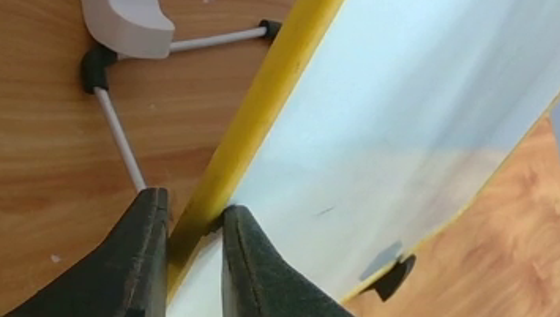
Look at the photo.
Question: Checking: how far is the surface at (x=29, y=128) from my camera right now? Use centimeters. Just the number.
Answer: 25.8

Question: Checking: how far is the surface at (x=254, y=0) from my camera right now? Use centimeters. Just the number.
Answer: 39.3

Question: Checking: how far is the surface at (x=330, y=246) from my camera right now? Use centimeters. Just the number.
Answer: 22.5

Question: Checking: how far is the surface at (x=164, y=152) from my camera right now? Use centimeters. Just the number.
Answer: 31.3

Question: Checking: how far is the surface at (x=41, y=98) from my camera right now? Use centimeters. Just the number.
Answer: 26.5

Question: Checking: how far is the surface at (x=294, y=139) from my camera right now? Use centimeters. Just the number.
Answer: 14.1

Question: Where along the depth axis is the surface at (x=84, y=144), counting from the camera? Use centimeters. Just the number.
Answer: 27.7

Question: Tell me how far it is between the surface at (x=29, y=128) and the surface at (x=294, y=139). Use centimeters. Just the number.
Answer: 15.4

